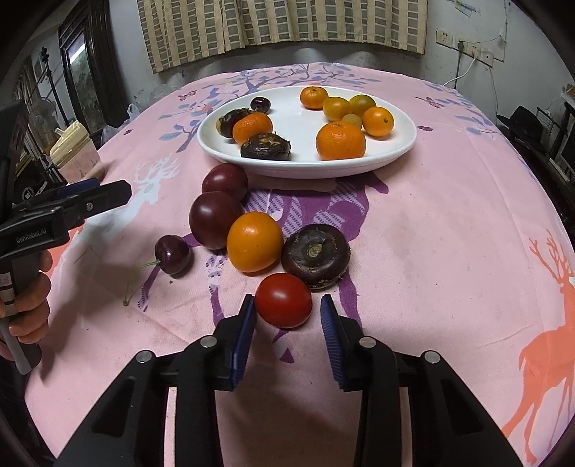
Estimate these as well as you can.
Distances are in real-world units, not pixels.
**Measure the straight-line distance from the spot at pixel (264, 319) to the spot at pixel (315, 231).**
~61 millimeters

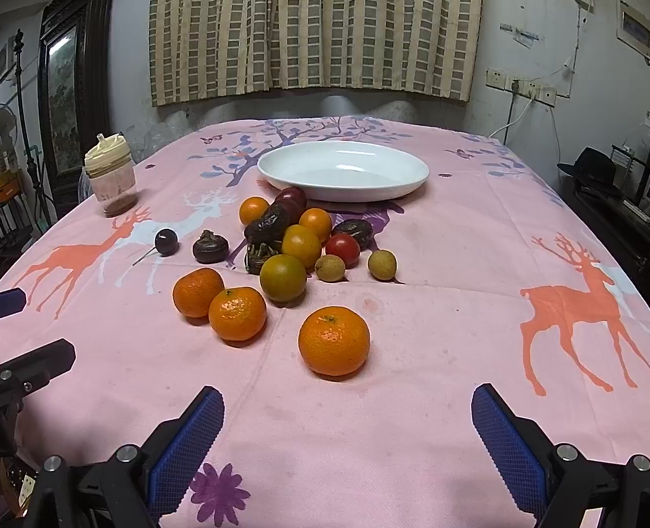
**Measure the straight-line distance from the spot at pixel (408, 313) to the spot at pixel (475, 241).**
~154 millimeters

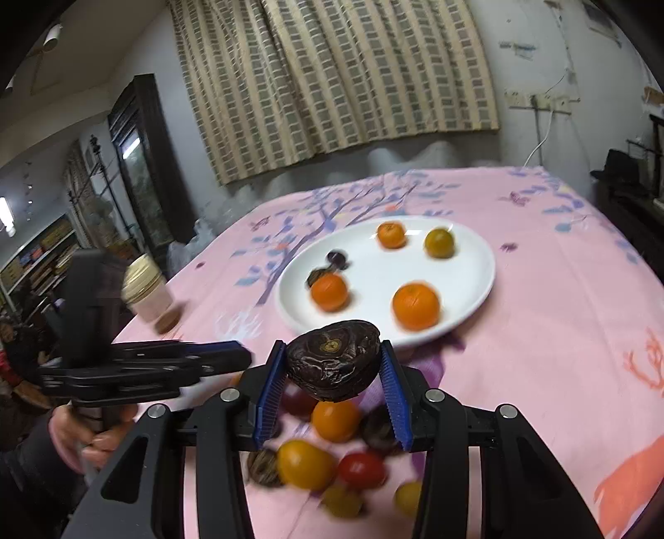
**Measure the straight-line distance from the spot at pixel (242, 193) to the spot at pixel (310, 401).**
~1424 millimeters

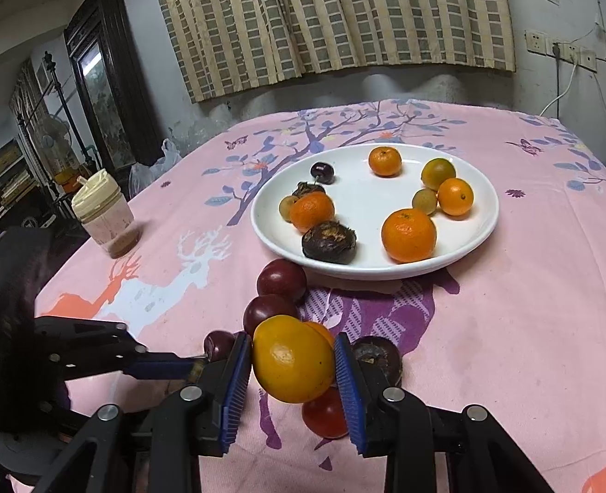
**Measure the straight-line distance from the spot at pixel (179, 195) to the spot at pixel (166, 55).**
~1281 millimeters

